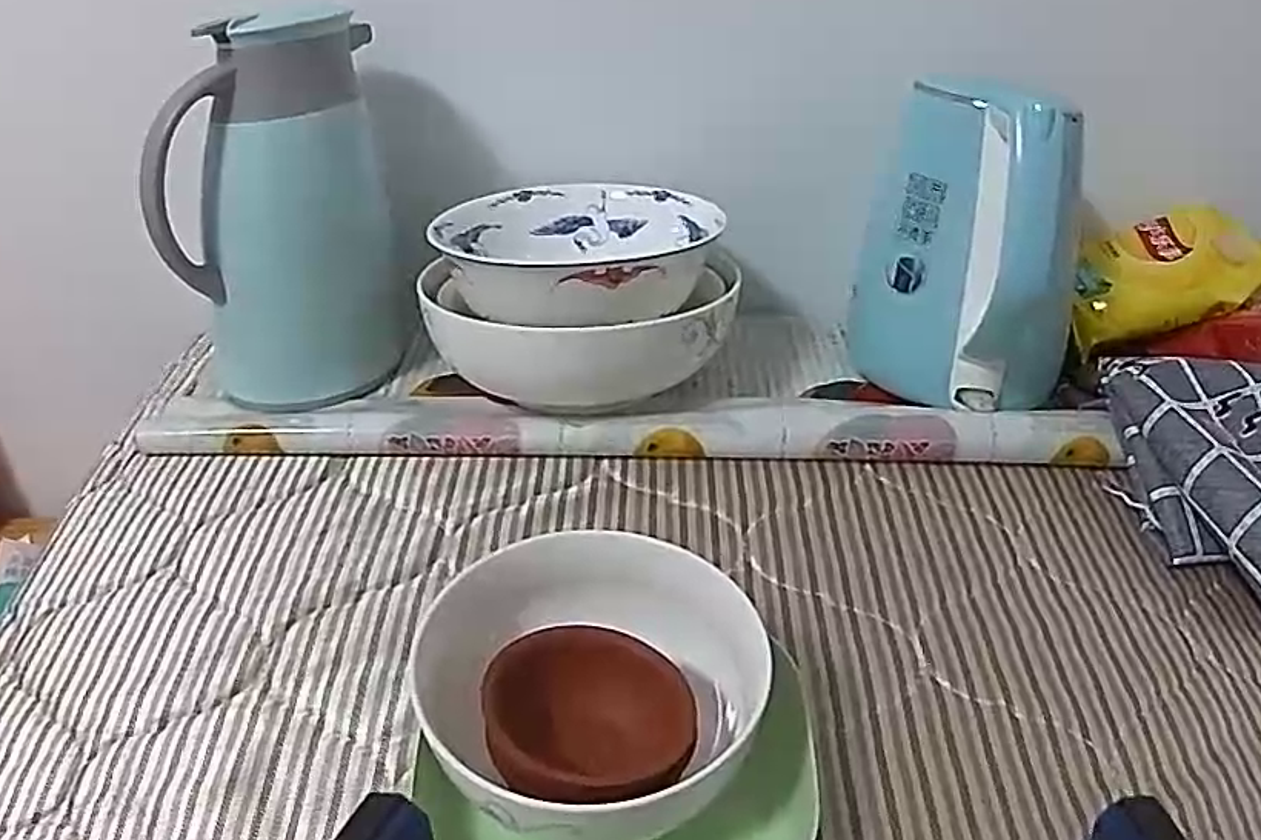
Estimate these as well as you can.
Q: From the camera's view, is it untrue that the light blue thermos jug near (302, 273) is not to the right of the blue kettle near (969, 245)?
A: No.
Q: Which appears later when sweeping across the photo from right to left, the blue kettle or the light blue thermos jug?
A: The light blue thermos jug.
